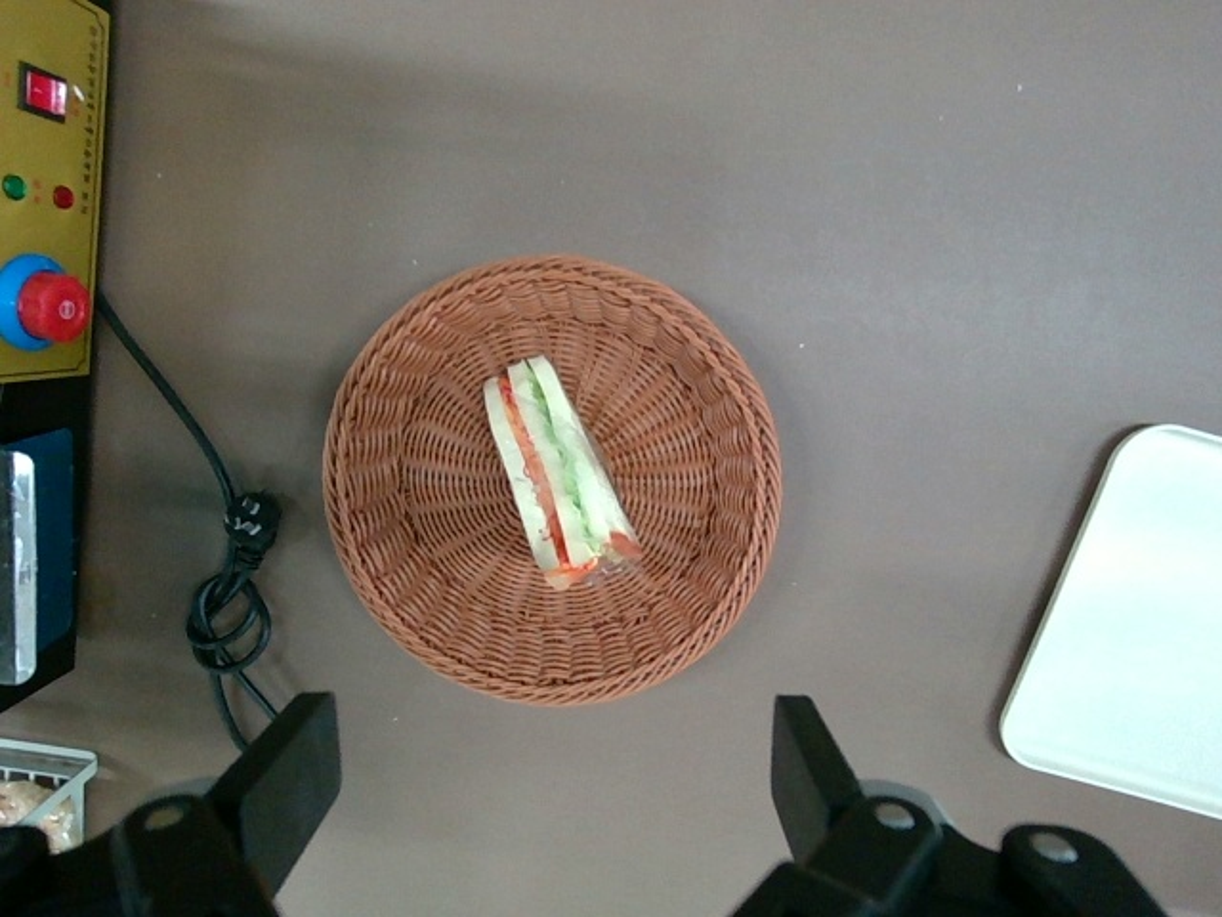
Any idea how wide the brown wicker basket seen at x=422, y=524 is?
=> 0.29 meters
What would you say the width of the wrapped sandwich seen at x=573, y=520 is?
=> roughly 0.06 meters
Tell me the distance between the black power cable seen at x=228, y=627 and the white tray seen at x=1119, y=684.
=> Looks like 0.67 meters.
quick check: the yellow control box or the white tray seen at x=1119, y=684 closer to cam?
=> The yellow control box is nearer the lens.
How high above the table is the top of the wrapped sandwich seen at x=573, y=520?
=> It reaches 0.11 meters.
